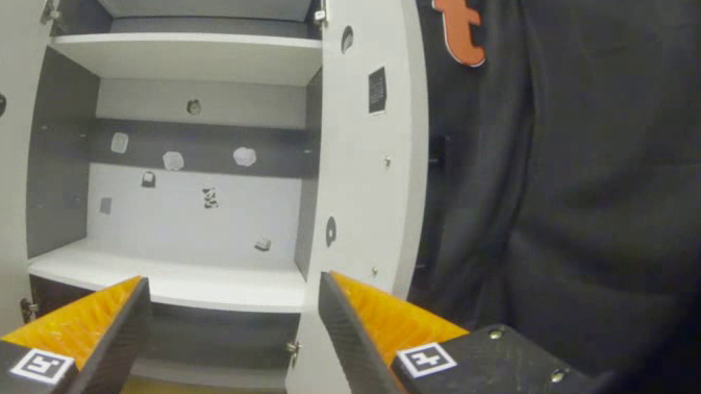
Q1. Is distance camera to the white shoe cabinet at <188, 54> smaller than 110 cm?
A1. Yes.

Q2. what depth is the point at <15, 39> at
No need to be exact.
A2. Roughly 23 cm from the viewpoint.

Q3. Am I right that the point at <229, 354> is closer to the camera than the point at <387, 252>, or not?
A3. No.

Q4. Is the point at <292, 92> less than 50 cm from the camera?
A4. No.

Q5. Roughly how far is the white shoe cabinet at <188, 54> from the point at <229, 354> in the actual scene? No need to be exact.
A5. 66 cm or so.

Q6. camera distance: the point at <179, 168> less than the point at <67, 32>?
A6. No.

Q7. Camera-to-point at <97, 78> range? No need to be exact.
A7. About 55 cm.

